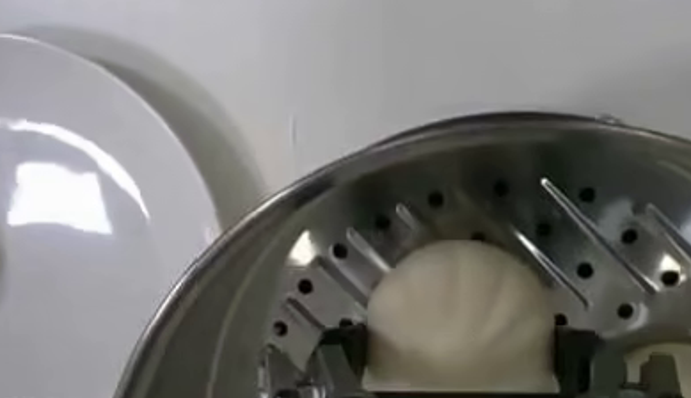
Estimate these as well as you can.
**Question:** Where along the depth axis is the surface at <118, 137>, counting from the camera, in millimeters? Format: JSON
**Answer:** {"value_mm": 418}

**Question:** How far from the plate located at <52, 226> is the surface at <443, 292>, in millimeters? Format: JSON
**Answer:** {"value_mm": 334}

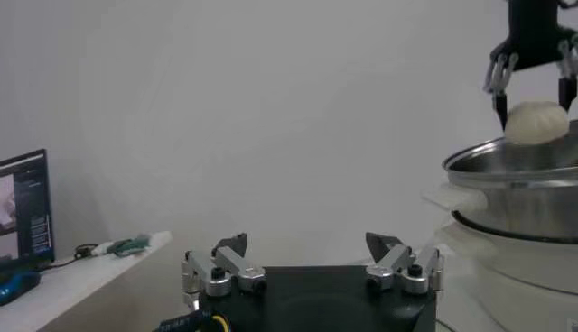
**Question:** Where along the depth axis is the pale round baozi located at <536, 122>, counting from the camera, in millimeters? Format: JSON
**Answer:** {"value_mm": 399}

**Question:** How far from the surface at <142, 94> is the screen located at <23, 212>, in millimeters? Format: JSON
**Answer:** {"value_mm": 352}

